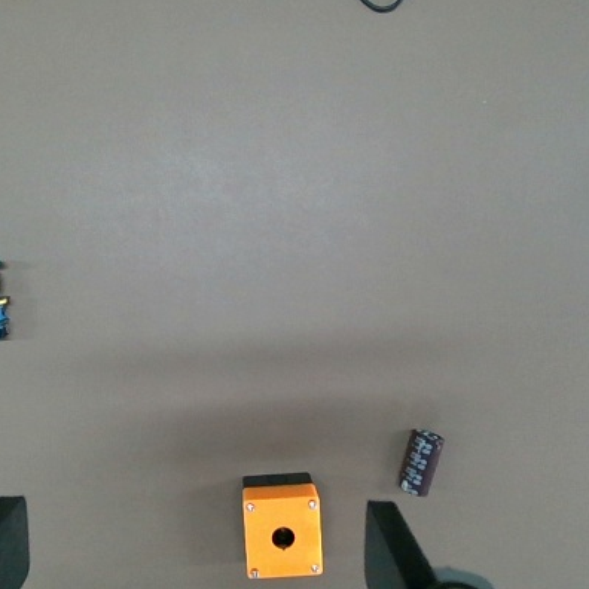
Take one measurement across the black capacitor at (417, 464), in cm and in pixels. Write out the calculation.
True size: about 6.6 cm
Endpoints: (409, 492), (429, 431)
Size in pixels = sqrt((429 - 409)^2 + (492 - 431)^2) = 64 px
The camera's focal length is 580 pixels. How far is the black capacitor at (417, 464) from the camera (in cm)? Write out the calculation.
Distance = focal length * true size / size in pixels = 580 * 6.6 / 64 = 59.8 cm
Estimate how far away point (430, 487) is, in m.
0.61
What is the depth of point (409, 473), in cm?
59.1
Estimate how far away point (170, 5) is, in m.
0.56
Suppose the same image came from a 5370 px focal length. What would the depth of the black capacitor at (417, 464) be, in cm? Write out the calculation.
Distance = focal length * true size / size in pixels = 5370 * 6.6 / 64 = 553.8 cm
